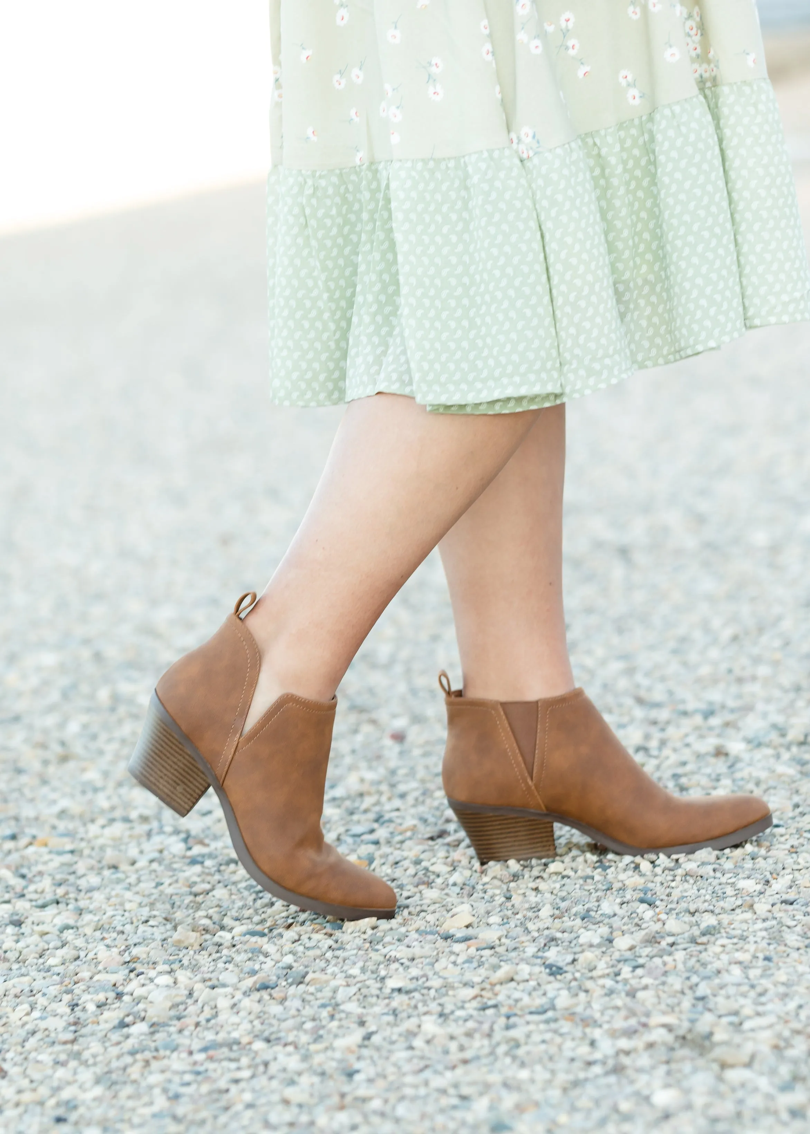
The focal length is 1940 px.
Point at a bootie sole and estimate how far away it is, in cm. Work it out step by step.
Position in the image: (540, 833)
Opposite edges: (465, 830), (765, 830)
Span in pixels = 765 − 465 = 300 px
Real span ≈ 24.3 cm
Distance = focal length × real span / span in pixels = 1940 × 24.3 / 300 = 157.1 cm
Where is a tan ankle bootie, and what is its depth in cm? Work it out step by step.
Position in the image: (571, 784)
Opposite edges: (446, 750), (766, 829)
Span in pixels = √((766 − 446)² + (829 − 750)²) = 330 px
Real span ≈ 26.3 cm
Distance = focal length × real span / span in pixels = 1940 × 26.3 / 330 = 154.6 cm
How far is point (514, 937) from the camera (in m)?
1.445
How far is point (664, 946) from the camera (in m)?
1.408
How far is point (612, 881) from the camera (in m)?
1.525
